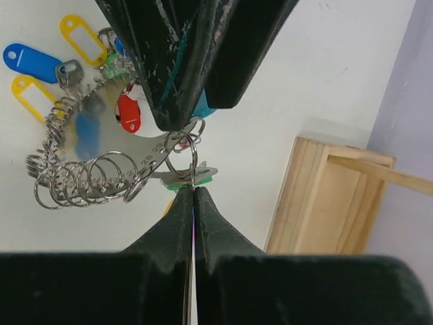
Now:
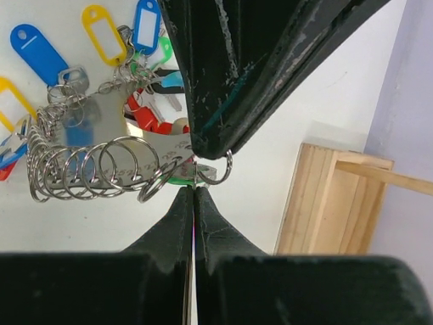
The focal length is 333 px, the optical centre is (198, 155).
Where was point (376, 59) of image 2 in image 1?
[381, 56]
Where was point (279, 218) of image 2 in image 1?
[272, 208]
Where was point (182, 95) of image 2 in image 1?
hidden
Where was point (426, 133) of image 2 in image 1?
[430, 132]
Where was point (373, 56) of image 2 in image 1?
[377, 53]
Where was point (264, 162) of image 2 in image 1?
[256, 154]
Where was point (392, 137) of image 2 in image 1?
[396, 134]
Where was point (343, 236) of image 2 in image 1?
[342, 230]
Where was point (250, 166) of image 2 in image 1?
[241, 157]
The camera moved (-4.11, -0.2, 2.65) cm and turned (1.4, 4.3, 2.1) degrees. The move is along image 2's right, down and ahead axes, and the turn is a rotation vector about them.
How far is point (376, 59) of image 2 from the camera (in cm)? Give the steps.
Match in image 1: (381, 56)
Lens distortion: small
Corrected for the turn = (381, 56) rotated by (-1.4, -4.3, -2.1) degrees = (345, 62)
Parallax in x = 345 − 376 = -31 px
Pixels from centre = 345 − 198 = 147 px
Depth = (focal length × move right − pixels from centre × move ahead) ÷ parallax = (333 × (-4.11) − 147 × 2.65) ÷ (-31) = (-1368.63 − 389.55) ÷ (-31) = -1758.18 ÷ (-31) = 56.7 cm
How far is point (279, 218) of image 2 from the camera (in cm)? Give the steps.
Match in image 1: (272, 208)
Lens distortion: small
Corrected for the turn = (272, 208) rotated by (-1.4, -4.3, -2.1) degrees = (248, 213)
Parallax in x = 248 − 279 = -31 px
Pixels from centre = 248 − 198 = 50 px
Depth = (focal length × move right − pixels from centre × move ahead) ÷ parallax = (333 × (-4.11) − 50 × 2.65) ÷ (-31) = (-1368.63 − 132.5) ÷ (-31) = -1501.13 ÷ (-31) = 48.4 cm
